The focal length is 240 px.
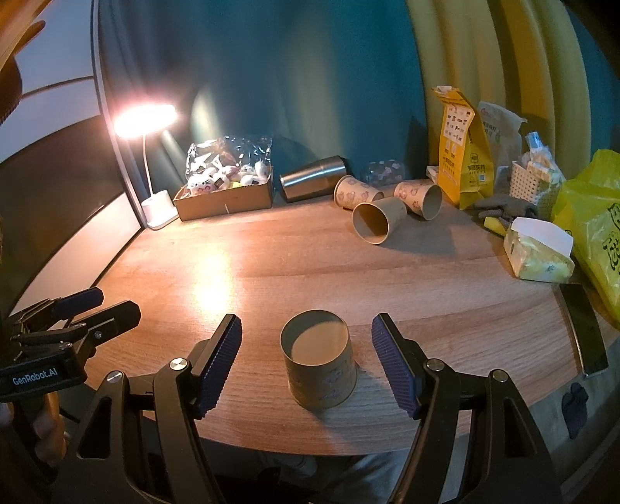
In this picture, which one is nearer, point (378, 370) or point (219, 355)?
point (219, 355)

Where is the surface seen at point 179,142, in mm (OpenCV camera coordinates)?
(-343, -302, 529)

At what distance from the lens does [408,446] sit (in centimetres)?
14.7

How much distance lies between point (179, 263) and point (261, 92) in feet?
1.449

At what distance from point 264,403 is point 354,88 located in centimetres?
62.8

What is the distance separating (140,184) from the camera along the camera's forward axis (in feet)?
1.829

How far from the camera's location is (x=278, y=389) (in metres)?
0.216

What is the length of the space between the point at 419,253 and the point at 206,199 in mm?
474

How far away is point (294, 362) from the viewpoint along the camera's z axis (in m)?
0.158

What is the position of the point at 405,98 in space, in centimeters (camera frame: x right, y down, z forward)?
(25.1, -39.7, 47.8)

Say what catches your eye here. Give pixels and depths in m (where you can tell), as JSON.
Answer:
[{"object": "phone", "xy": [587, 330]}, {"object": "lit lamp", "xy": [155, 209], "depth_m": 0.564}, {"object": "yellow bag", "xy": [593, 221]}, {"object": "wooden table", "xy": [426, 279], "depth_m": 0.305}, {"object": "tan paper cup", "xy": [320, 361], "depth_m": 0.158}, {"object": "cardboard box", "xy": [225, 198], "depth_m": 0.529}]

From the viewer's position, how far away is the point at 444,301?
27.0cm

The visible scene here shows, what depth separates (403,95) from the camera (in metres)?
0.475

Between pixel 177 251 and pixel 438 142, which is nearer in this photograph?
pixel 177 251

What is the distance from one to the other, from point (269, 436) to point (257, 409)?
0.033 metres

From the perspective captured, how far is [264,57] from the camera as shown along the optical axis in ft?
1.376

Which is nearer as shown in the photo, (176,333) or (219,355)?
(219,355)

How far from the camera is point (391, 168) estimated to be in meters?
0.545
